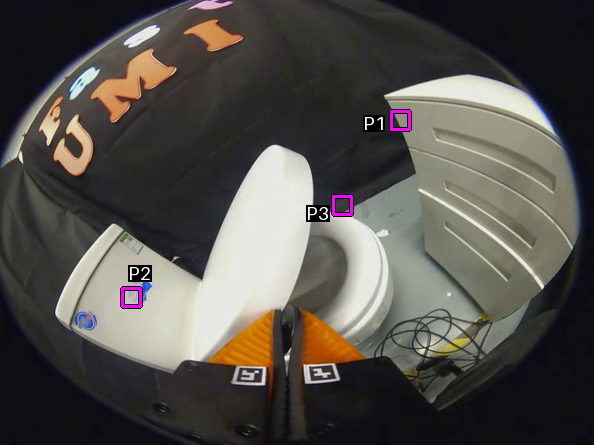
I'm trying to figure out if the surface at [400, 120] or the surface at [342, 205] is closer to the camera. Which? the surface at [400, 120]
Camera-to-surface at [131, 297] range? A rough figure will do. 31 cm
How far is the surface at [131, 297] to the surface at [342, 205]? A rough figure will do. 122 cm
